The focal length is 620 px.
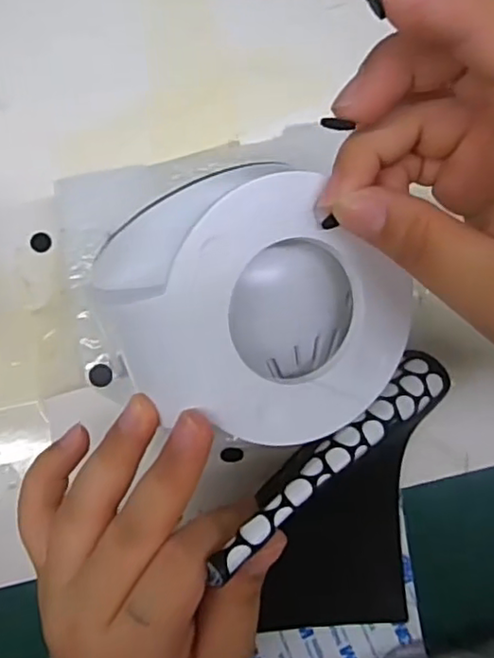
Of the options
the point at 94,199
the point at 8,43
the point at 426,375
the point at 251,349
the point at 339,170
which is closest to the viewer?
the point at 339,170

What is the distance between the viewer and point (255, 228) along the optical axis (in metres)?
0.190

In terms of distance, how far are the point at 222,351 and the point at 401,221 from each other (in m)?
0.065

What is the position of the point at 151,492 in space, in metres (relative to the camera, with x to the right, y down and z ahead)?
(-0.029, 0.050, 0.192)

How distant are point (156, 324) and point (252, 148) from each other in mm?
124

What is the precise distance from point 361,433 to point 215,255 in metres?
0.087

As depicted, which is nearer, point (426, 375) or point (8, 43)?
point (426, 375)

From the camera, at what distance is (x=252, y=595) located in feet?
0.695

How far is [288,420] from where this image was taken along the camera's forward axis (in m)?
0.199

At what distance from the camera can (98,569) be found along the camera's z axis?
0.645 feet

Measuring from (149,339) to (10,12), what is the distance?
24.1cm

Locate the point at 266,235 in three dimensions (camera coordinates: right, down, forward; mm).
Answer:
(6, -29, 190)

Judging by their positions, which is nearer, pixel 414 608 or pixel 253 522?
pixel 253 522

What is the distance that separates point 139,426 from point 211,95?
211 millimetres

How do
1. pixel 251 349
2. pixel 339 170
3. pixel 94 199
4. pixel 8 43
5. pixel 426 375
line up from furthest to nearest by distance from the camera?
pixel 8 43
pixel 94 199
pixel 426 375
pixel 251 349
pixel 339 170

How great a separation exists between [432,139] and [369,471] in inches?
6.76

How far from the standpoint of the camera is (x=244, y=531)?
19.7cm

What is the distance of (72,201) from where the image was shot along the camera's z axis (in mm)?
283

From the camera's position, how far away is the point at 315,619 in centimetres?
29.3

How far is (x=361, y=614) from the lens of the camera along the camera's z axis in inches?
11.67

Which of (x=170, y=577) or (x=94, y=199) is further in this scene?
(x=94, y=199)

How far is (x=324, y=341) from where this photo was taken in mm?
224

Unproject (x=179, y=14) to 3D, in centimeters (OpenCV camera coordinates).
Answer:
(-3.7, -17.2, 33.4)
